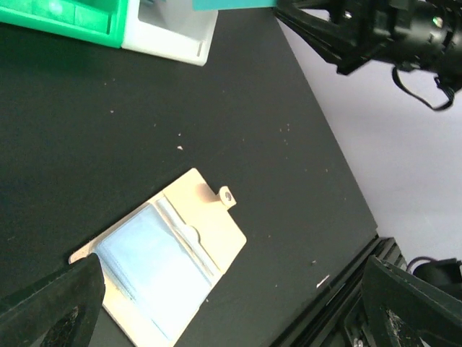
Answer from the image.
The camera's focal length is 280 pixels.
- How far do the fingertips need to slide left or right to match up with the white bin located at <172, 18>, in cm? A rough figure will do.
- left 9 cm
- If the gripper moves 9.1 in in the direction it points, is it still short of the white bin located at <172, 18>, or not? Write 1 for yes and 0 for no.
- 1
